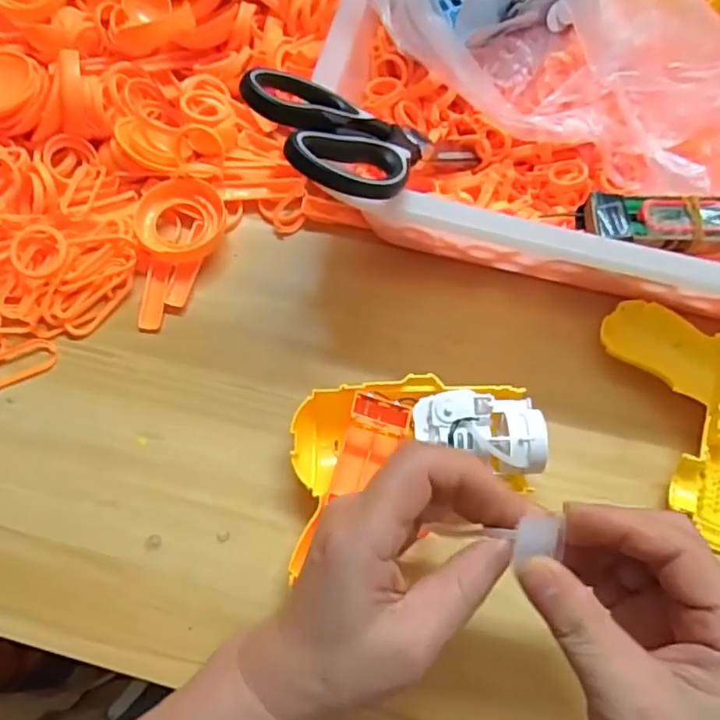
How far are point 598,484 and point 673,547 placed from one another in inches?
4.98

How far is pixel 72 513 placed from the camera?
34.7cm

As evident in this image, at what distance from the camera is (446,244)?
1.212 ft

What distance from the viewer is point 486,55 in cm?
39.9

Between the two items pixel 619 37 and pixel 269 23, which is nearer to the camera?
pixel 619 37

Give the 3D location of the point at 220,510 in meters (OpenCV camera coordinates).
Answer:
(-0.081, 0.087, 0.353)

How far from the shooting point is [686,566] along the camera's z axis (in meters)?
0.221

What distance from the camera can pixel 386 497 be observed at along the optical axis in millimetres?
228

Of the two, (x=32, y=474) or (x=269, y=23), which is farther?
(x=269, y=23)

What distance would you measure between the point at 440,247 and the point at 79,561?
0.275m

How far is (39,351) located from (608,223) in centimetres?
35.5

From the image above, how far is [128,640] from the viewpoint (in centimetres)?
31.9

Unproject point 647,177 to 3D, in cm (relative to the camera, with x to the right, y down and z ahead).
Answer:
(18.0, -11.4, 38.0)

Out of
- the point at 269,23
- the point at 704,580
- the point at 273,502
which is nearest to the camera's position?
the point at 704,580

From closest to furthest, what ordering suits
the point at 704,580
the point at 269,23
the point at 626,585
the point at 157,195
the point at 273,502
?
the point at 704,580
the point at 626,585
the point at 273,502
the point at 157,195
the point at 269,23

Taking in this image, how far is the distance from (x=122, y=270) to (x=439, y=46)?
24.0 cm

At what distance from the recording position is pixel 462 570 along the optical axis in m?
0.239

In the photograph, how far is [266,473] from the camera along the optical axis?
1.182 feet

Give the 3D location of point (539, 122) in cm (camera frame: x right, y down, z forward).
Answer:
(11.1, -14.6, 37.6)

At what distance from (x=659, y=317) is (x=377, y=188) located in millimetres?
200

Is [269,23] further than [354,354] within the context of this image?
Yes

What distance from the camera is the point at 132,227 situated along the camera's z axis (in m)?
0.396

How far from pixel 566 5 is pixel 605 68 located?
5.1 cm
